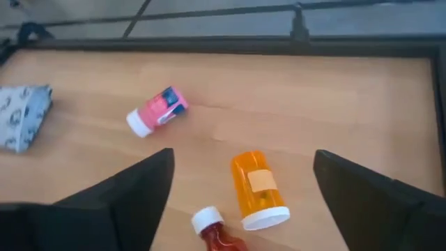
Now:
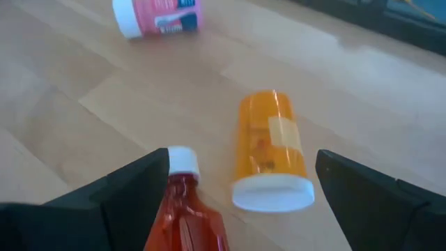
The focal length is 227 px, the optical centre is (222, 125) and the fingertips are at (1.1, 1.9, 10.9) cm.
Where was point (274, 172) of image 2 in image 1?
[264, 208]
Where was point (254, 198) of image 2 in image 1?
[256, 224]
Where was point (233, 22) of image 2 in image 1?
[208, 92]
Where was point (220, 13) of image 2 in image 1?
[197, 88]
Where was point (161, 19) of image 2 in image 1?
[161, 118]
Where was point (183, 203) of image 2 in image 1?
[220, 242]
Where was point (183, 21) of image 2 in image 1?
[175, 112]
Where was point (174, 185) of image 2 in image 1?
[211, 232]
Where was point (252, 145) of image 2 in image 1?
[246, 193]
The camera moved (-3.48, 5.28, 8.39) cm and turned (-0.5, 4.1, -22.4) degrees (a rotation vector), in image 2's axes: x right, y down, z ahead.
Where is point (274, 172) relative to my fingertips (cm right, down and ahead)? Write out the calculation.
In image 1: (264, 208)
Lens distortion: small
Without the rotation = (264, 208) rotated by (0.5, -4.1, 22.4) degrees = (214, 212)
Disparity in x = 214 − 274 = -60 px
Pixels from centre = 214 − 222 = -8 px
Depth = (focal length × move right − pixels from centre × move ahead) ÷ disparity = (227 × (-3.48) − (-8) × 8.39) ÷ (-60) = (-789.96 − (-67.12)) ÷ (-60) = -722.84 ÷ (-60) = 12.0 cm
Right of the camera = (x − centre x) × depth ÷ focal length = (274 − 222) × 12.0 ÷ 227 = 2.7 cm
Down from the camera = (y − centre y) × depth ÷ focal length = (172 − 125) × 12.0 ÷ 227 = 2.5 cm
From the fingertips = (right, down, depth) − fingertips = (2.7, 2.5, 12.0) − (1.1, 1.9, 10.9) = (1.6, 0.6, 1.1) cm
Would the fingertips close on that exact spot? maybe
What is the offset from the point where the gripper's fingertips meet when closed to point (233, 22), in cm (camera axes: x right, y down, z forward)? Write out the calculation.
In image 1: (208, 92)
Lens distortion: small
Without the rotation = (208, 92) rotated by (0.5, -4.1, 22.4) degrees = (206, 84)
Disparity in y = 84 − 22 = 62 px
Pixels from centre = 84 − 125 = -41 px
Depth = (focal length × move down − pixels from centre × move ahead) ÷ disparity = (227 × 5.28 − (-41) × 8.39) ÷ 62 = (1198.56 − (-343.99)) ÷ 62 = 1542.55 ÷ 62 = 24.9 cm
Right of the camera = (x − centre x) × depth ÷ focal length = (233 − 222) × 24.9 ÷ 227 = 1.2 cm
Down from the camera = (y − centre y) × depth ÷ focal length = (22 − 125) × 24.9 ÷ 227 = -11.3 cm
From the fingertips = (right, down, depth) − fingertips = (1.2, -11.3, 24.9) − (1.1, 1.9, 10.9) = (0.1, -13.2, 14.0) cm
Would the fingertips close on that exact spot? no
